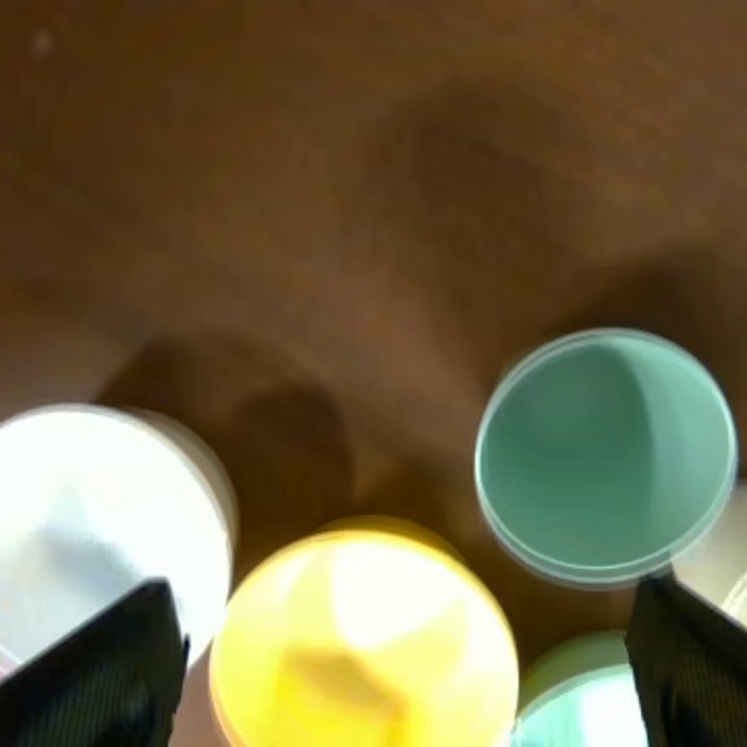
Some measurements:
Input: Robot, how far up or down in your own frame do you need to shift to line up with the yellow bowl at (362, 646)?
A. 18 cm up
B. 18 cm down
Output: B. 18 cm down
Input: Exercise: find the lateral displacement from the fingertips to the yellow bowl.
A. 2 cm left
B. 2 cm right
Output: A. 2 cm left
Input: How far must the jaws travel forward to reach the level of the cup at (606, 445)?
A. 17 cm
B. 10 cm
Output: A. 17 cm
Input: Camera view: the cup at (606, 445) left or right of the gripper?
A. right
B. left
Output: A. right
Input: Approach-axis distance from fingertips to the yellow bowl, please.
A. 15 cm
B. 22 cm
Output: A. 15 cm
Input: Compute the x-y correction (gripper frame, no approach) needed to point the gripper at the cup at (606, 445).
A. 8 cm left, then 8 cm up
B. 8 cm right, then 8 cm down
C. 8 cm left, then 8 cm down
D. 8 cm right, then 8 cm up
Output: B. 8 cm right, then 8 cm down
